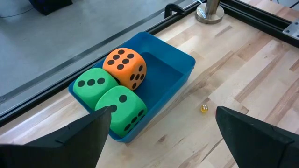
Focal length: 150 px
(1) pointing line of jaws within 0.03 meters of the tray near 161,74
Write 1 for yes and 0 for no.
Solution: 0
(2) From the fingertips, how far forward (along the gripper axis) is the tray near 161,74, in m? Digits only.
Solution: 0.312
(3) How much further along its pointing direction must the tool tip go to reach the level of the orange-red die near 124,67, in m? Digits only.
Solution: 0.233
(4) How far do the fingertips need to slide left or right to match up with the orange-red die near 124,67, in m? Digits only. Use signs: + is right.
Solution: -0.068
